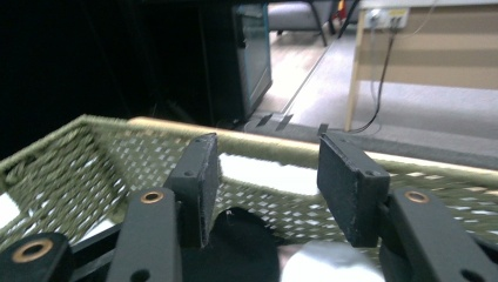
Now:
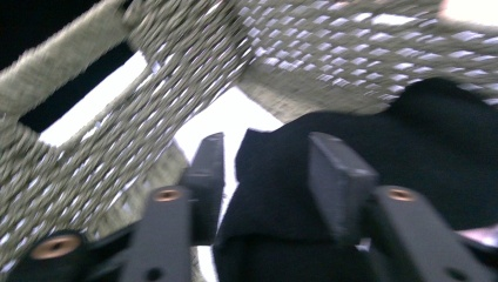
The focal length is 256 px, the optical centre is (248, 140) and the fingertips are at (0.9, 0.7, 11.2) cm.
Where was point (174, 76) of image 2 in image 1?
[48, 218]
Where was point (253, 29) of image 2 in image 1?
[125, 173]
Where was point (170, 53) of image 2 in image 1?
[47, 199]
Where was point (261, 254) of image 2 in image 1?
out of view
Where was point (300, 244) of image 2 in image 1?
out of view
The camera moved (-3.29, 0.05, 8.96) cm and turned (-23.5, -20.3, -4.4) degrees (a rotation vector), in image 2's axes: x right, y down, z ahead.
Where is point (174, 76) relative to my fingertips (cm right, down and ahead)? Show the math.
Match in image 1: (48, 218)
Lens distortion: small
With the camera's turn undone = (48, 218) rotated by (23.5, 20.3, 4.4) degrees = (169, 96)
Disparity in y = 96 - 76 = 20 px
Pixels from centre = 96 - 140 = -44 px
Depth = (focal length * move down - pixels from centre * move ahead) / disparity = (256 * 0.05 - (-44) * 8.96) / 20 = (12.8 - (-394.24)) / 20 = 407.04 / 20 = 20.4 cm
Right of the camera = (x - centre x) * depth / focal length = (174 - 248) * 20.4 / 256 = -5.9 cm
Down from the camera = (y - centre y) * depth / focal length = (76 - 140) * 20.4 / 256 = -5.1 cm
Offset = (right, down, depth) - fingertips = (-5.9, -5.1, 20.4) - (0.9, 0.7, 11.2) = (-6.8, -5.8, 9.2) cm
Would closing now pinch that exact spot? no
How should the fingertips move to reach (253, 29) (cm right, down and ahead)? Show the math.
Match in image 1: (125, 173)
Lens distortion: small
With the camera's turn undone = (125, 173) rotated by (23.5, 20.3, 4.4) degrees = (224, 61)
Disparity in y = 61 - 29 = 32 px
Pixels from centre = 61 - 140 = -79 px
Depth = (focal length * move down - pixels from centre * move ahead) / disparity = (256 * 0.05 - (-79) * 8.96) / 32 = (12.8 - (-707.84)) / 32 = 720.64 / 32 = 22.5 cm
Right of the camera = (x - centre x) * depth / focal length = (253 - 248) * 22.5 / 256 = 0.4 cm
Down from the camera = (y - centre y) * depth / focal length = (29 - 140) * 22.5 / 256 = -9.8 cm
Offset = (right, down, depth) - fingertips = (0.4, -9.8, 22.5) - (0.9, 0.7, 11.2) = (-0.5, -10.5, 11.3) cm
Would closing now pinch that exact spot? no
